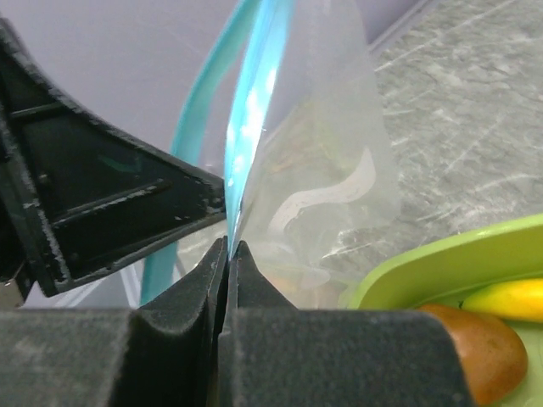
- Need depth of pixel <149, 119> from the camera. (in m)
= 0.477
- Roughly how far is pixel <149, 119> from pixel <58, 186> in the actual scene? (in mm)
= 373
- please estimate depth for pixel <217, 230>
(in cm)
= 49.4
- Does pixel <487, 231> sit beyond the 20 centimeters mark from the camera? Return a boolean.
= true
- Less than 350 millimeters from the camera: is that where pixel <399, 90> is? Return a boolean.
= false
